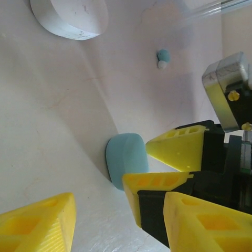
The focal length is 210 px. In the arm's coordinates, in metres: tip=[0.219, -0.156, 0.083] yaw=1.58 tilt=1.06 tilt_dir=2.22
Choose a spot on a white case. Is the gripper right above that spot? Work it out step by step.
White case: at (71, 18)
Where the gripper would land: (31, 186)
Offset right in the image ≈ 0.008 m
Offset up in the image ≈ 0.110 m
Image right, in the arm's axes = (cos(yaw), sin(yaw)) = (cos(1.58), sin(1.58)) = (-0.009, 1.000)
Image up, in the arm's axes = (-sin(yaw), cos(yaw)) = (-1.000, -0.009)
Move = offset right * image right + offset up * image up = 0.008 * (-0.009, 1.000) + 0.110 * (-1.000, -0.009) = (-0.110, 0.007) m
Target = tip + move = (0.219, -0.156) + (-0.110, 0.007) = (0.109, -0.149) m
Length of the move = sqrt((-0.110)^2 + 0.007^2) = 0.110 m
Lined up (within 0.02 m)? 0.110 >= 0.02, so no
